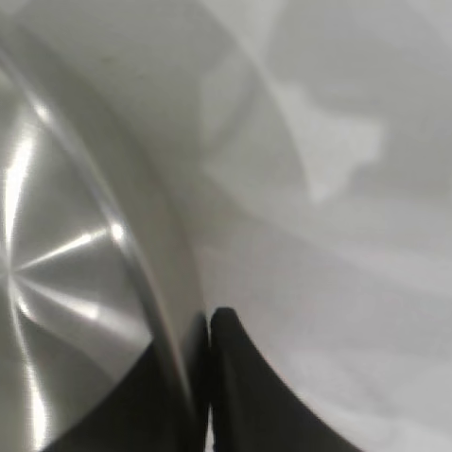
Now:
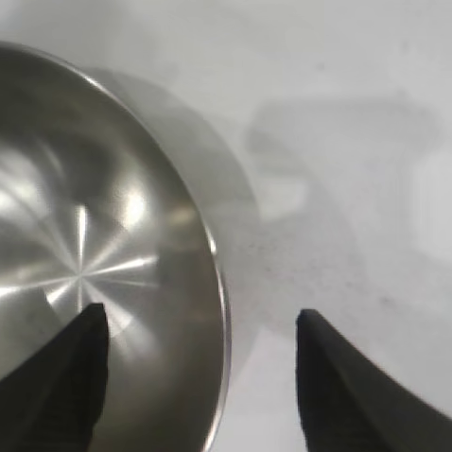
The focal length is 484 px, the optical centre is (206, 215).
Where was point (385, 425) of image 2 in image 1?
on the gripper
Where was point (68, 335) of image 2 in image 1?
on the gripper
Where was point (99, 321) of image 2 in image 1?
on the gripper
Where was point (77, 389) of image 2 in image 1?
on the gripper
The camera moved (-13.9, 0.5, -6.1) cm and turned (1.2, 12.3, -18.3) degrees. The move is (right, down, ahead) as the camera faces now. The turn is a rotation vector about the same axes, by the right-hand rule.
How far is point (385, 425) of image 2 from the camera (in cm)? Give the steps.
In image 1: it moves with the camera, so can't triangulate
Depth ≈ 7.5 cm
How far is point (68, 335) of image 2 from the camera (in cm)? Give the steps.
In image 1: it moves with the camera, so can't triangulate
Depth ≈ 10.1 cm
